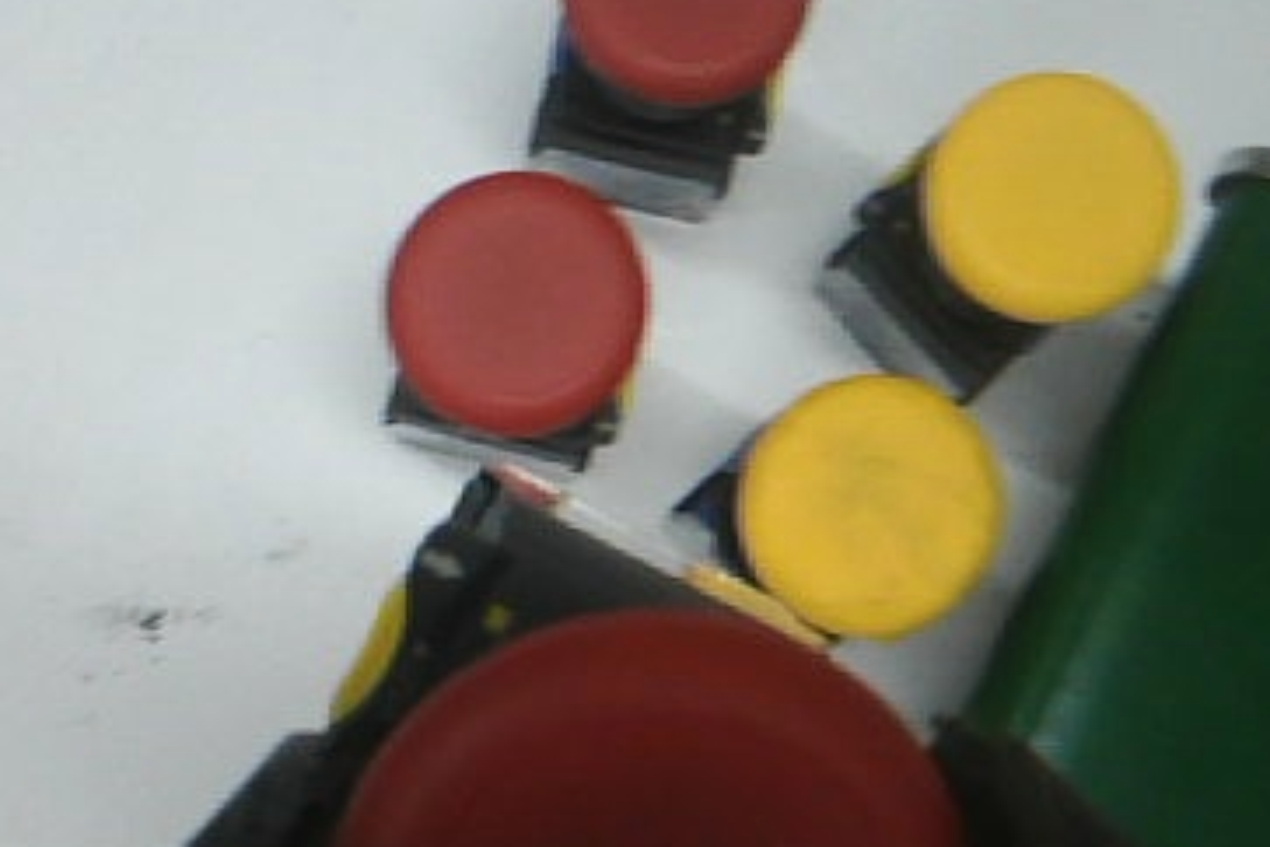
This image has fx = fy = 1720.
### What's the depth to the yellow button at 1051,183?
Approximately 25.3 cm.

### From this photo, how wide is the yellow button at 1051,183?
The yellow button at 1051,183: about 3.7 cm.

